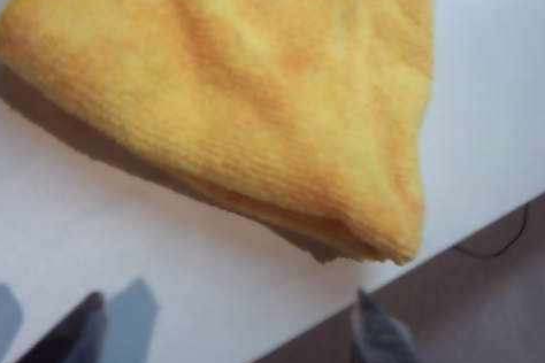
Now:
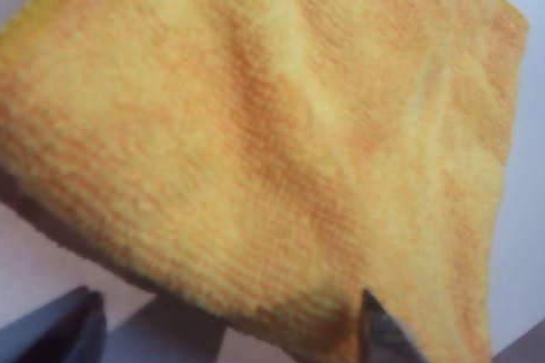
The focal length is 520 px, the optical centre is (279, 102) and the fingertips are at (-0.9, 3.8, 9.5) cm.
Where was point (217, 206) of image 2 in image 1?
[180, 101]
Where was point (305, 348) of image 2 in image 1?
[262, 189]
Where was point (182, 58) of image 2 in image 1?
[139, 9]
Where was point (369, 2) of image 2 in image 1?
out of view
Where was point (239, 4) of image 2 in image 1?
out of view
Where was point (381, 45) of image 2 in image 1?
out of view
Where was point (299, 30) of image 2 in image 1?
out of view
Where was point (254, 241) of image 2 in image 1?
[213, 123]
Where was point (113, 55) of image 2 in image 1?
[89, 8]
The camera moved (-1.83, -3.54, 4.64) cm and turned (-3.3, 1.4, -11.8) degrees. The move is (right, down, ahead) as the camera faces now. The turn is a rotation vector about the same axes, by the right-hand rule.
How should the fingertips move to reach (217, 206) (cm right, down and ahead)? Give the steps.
Same point in image 1: (180, 101)
Lens distortion: small
Corrected for the turn = (180, 101) rotated by (3.3, -1.4, 11.8) degrees = (172, 49)
Disparity in y = 49 - 206 = -157 px
Pixels from centre = 49 - 102 = -53 px
Depth = (focal length × move down - pixels from centre × move ahead) / disparity = (520 × (-3.54) - (-53) × 4.64) / (-157) = (-1840.8 - (-245.92)) / (-157) = -1594.88 / (-157) = 10.2 cm
Right of the camera = (x - centre x) × depth / focal length = (217 - 279) × 10.2 / 520 = -1.2 cm
Down from the camera = (y - centre y) × depth / focal length = (206 - 102) × 10.2 / 520 = 2.0 cm
From the fingertips = (right, down, depth) - fingertips = (-1.2, 2.0, 10.2) - (-0.9, 3.8, 9.5) = (-0.3, -1.8, 0.7) cm
Between the fingers? maybe
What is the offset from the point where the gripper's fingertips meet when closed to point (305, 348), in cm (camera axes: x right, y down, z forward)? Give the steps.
Same point in image 1: (262, 189)
Lens distortion: small
Corrected for the turn = (262, 189) rotated by (3.3, -1.4, 11.8) degrees = (235, 152)
Disparity in y = 152 - 348 = -196 px
Pixels from centre = 152 - 102 = 50 px
Depth = (focal length × move down - pixels from centre × move ahead) / disparity = (520 × (-3.54) - 50 × 4.64) / (-196) = (-1840.8 - 232) / (-196) = -2072.8 / (-196) = 10.6 cm
Right of the camera = (x - centre x) × depth / focal length = (305 - 279) × 10.6 / 520 = 0.5 cm
Down from the camera = (y - centre y) × depth / focal length = (348 - 102) × 10.6 / 520 = 5.0 cm
From the fingertips = (right, down, depth) - fingertips = (0.5, 5.0, 10.6) - (-0.9, 3.8, 9.5) = (1.4, 1.2, 1.1) cm
Between the fingers? maybe
